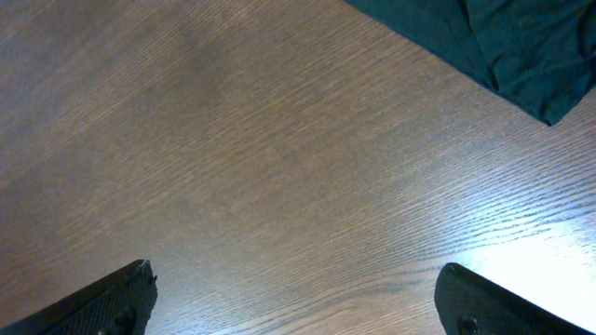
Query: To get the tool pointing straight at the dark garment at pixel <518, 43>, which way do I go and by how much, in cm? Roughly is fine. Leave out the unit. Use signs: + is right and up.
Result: (17, 6)
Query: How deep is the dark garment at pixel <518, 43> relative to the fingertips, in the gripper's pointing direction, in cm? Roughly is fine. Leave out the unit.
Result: 17
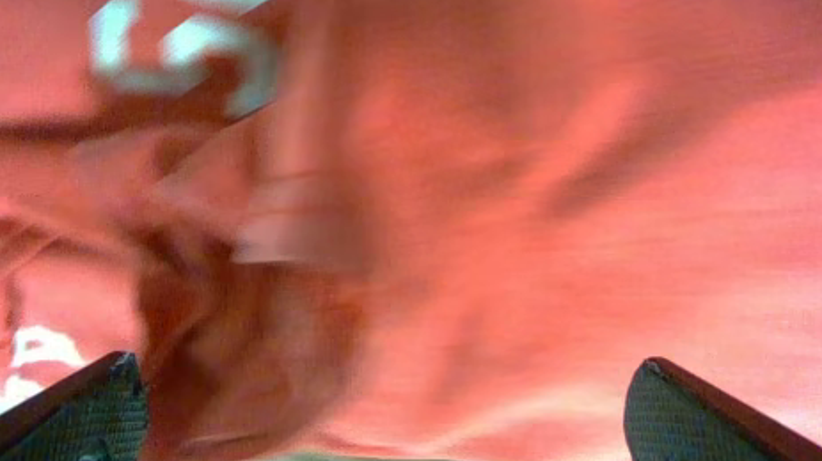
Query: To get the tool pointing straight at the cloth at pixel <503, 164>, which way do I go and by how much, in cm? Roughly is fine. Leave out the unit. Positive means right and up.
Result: (3, 1)
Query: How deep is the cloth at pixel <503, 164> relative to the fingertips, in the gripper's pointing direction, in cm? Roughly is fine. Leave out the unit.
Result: 7
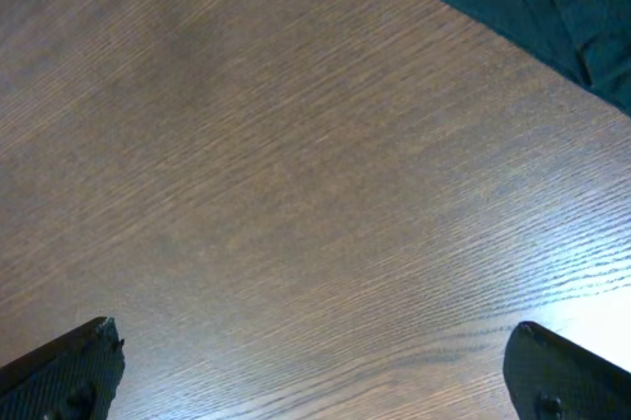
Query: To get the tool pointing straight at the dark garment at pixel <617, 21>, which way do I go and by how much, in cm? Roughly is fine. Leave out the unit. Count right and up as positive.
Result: (17, 6)
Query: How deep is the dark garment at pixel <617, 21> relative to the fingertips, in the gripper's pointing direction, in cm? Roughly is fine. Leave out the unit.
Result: 17
